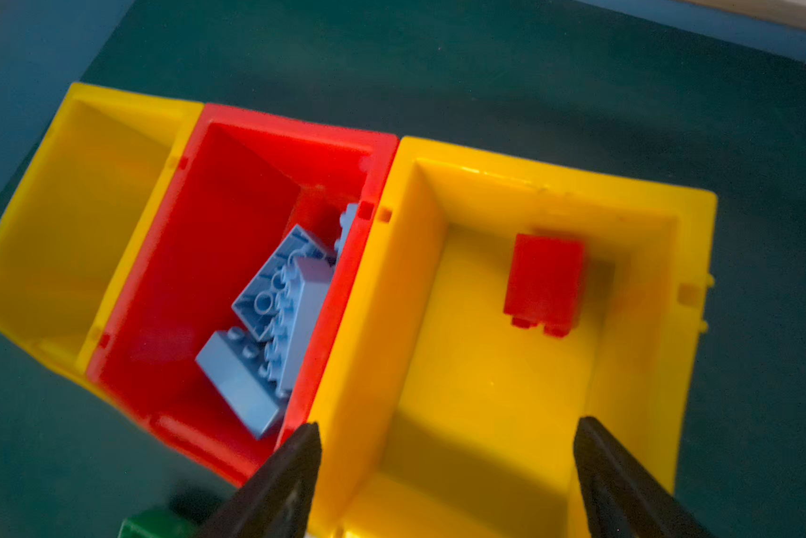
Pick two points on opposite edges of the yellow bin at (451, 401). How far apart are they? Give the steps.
Actual size ≈ 12.0 cm
Opposite edges: (335, 340), (684, 404)
Apparent size = sqrt((684 - 335)^2 + (404 - 340)^2) = 355 px
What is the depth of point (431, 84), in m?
0.236
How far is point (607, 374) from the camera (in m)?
0.152
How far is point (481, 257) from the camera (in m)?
0.194
